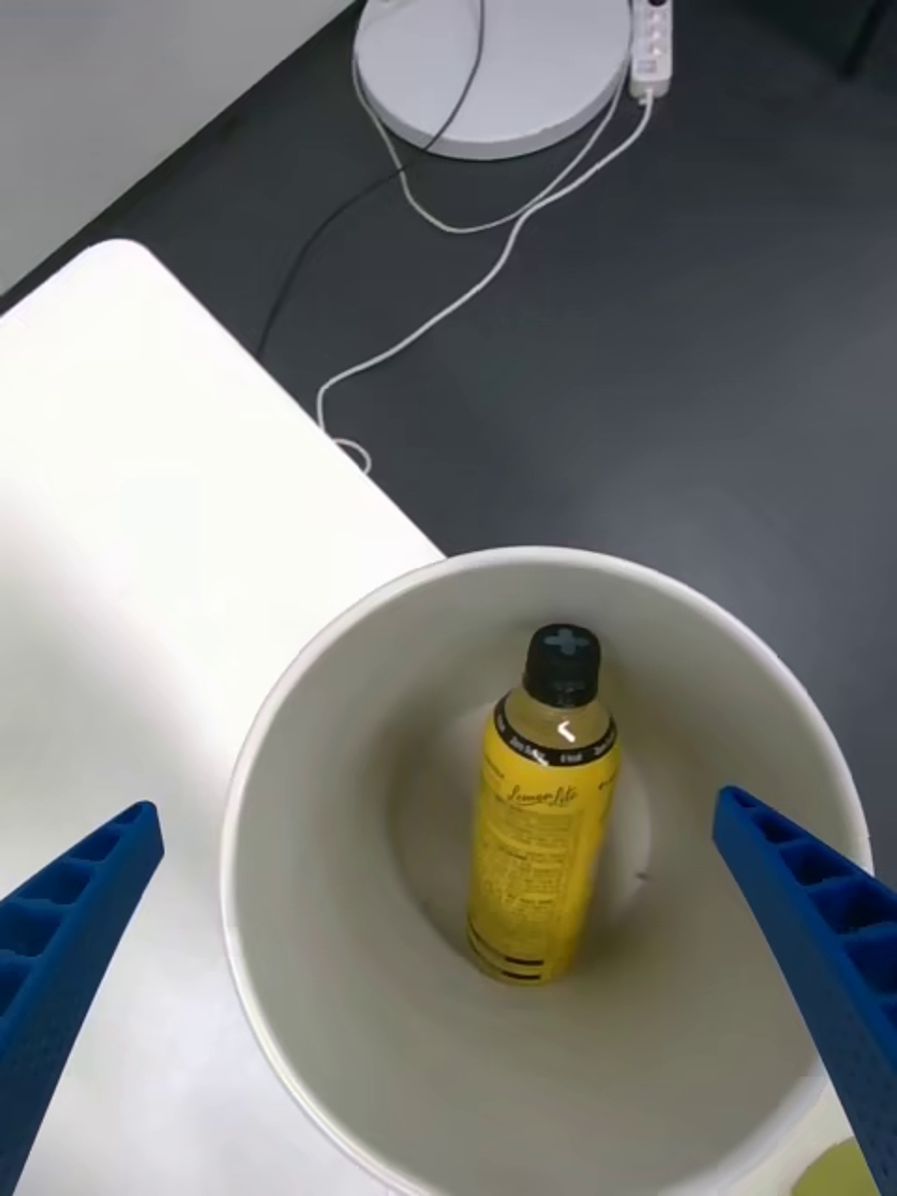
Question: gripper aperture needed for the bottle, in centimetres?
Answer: ~6.0 cm

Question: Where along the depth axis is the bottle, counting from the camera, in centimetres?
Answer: ~32.3 cm

